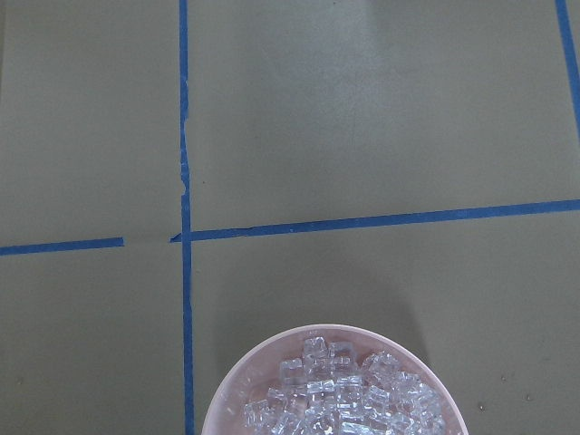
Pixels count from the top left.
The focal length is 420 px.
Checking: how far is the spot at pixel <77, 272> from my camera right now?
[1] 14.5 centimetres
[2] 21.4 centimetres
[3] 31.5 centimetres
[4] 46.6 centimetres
[4] 46.6 centimetres
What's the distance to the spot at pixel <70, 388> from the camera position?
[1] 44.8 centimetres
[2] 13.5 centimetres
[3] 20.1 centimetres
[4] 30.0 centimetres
[1] 44.8 centimetres
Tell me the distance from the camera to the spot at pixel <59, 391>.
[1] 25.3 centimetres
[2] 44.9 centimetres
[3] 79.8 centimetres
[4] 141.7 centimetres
[2] 44.9 centimetres
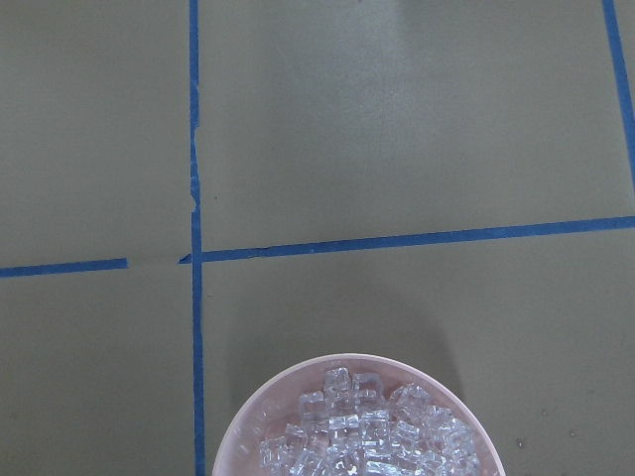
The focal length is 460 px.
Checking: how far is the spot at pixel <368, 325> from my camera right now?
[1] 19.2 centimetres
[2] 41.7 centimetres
[2] 41.7 centimetres
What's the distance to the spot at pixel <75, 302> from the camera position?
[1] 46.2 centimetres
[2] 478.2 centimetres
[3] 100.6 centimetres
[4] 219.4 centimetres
[1] 46.2 centimetres
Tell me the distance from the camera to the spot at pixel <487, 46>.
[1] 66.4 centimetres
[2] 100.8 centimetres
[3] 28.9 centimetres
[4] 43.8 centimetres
[4] 43.8 centimetres
